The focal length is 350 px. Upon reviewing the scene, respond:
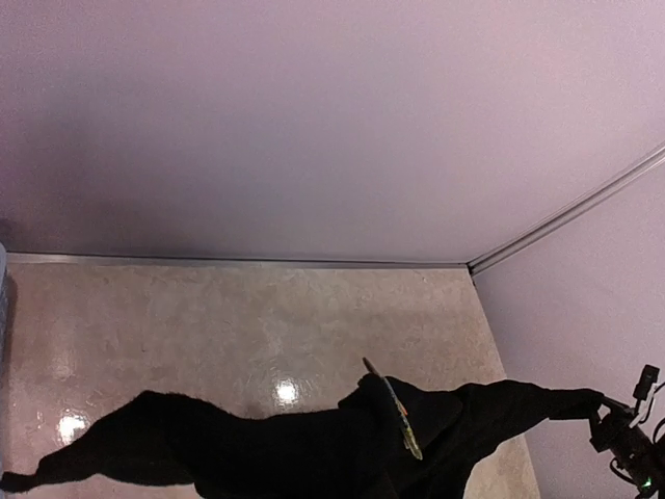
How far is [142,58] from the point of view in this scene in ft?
0.568

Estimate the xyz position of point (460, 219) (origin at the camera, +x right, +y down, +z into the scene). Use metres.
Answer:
(0.209, -0.042, 0.559)

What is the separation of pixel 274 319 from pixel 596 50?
1.548ft

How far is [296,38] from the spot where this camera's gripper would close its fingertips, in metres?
0.208

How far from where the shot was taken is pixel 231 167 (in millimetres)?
293

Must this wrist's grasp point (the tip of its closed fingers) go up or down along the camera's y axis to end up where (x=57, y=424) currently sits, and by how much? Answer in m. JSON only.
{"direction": "down", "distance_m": 0.108}

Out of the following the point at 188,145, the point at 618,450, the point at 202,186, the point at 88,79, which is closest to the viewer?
the point at 88,79

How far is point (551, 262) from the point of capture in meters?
0.730

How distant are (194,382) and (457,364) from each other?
480 millimetres

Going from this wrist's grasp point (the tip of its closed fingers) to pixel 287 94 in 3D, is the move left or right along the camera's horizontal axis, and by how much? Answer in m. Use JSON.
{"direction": "left", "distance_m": 0.031}

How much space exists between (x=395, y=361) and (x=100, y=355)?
409 millimetres

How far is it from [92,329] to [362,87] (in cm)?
32.9

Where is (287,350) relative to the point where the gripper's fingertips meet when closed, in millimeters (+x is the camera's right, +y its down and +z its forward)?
(-54, 76, 339)

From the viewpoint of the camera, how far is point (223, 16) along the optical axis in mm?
168

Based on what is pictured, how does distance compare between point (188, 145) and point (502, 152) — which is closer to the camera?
point (188, 145)

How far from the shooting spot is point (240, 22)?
175 millimetres

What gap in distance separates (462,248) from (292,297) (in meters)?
0.405

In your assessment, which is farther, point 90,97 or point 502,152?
point 502,152

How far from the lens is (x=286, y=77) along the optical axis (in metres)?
0.224

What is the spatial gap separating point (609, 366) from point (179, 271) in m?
0.836

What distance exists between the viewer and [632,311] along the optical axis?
57.2cm

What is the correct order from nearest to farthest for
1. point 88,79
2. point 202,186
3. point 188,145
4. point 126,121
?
point 88,79 < point 126,121 < point 188,145 < point 202,186

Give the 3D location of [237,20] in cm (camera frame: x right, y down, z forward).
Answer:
(-5.2, -12.7, 17.3)

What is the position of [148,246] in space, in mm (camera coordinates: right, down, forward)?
(-199, 1, 362)

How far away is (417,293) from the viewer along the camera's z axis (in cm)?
65.1

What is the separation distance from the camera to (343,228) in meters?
0.463

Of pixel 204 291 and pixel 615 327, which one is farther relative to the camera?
pixel 615 327
